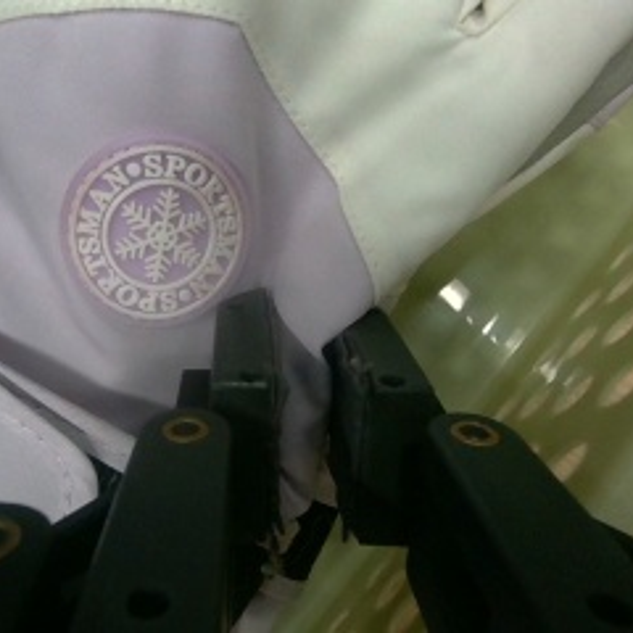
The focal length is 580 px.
gripper opening for the round snowflake badge: 26 mm
the round snowflake badge range from camera: 83 mm
